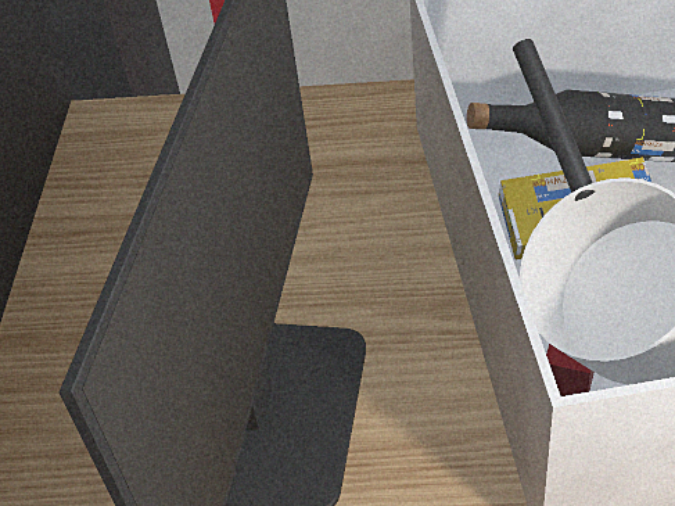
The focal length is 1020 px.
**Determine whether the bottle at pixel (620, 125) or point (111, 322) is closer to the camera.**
That would be point (111, 322).

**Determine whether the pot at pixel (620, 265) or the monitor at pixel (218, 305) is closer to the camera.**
That would be the monitor.

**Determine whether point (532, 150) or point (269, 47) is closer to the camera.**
That would be point (269, 47).

